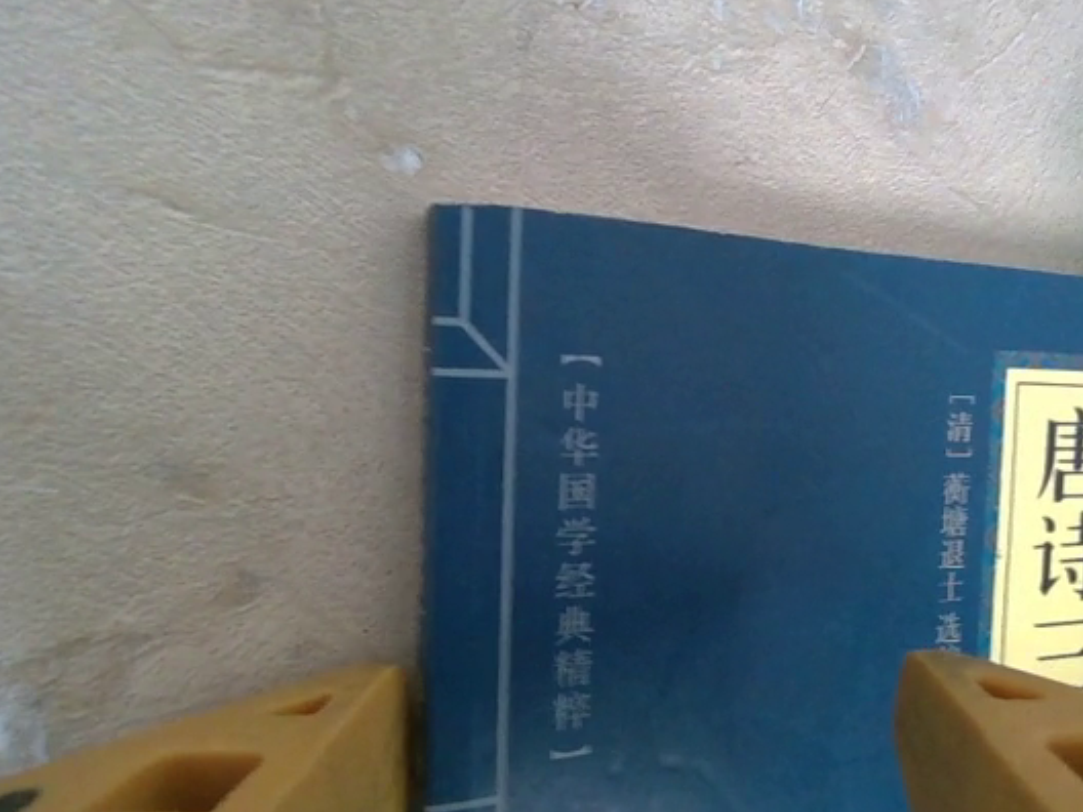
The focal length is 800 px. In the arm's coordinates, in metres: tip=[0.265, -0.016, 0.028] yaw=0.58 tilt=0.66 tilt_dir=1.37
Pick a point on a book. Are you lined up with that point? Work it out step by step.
Book: at (772, 571)
Going straight down, the gripper lands at: (639, 687)
Offset right in the image ≈ 0.018 m
Offset up in the image ≈ 0.012 m
Image right, in the arm's axes = (cos(yaw), sin(yaw)) = (cos(0.58), sin(0.58)) = (0.836, 0.548)
Image up, in the arm's axes = (-sin(yaw), cos(yaw)) = (-0.548, 0.836)
Move = offset right · image right + offset up · image up = 0.018 · (0.836, 0.548) + 0.012 · (-0.548, 0.836) = (0.008, 0.020) m
Goal = tip + move = (0.265, -0.016) + (0.008, 0.020) = (0.273, 0.004) m
Length of the move = √(0.008² + 0.020²) = 0.022 m
Lined up (within 0.02 m)? 0.022 ≥ 0.02, so no
